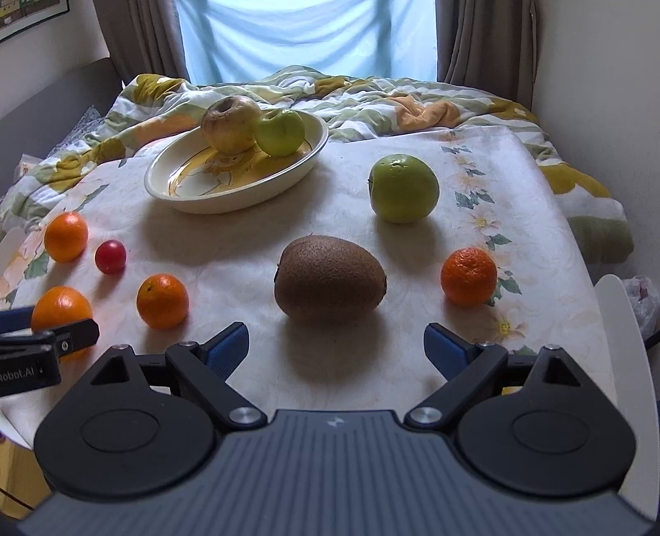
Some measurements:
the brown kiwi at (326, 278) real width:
0.06 m
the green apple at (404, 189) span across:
0.05 m
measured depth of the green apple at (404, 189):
0.21 m
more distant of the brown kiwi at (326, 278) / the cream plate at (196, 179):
the cream plate
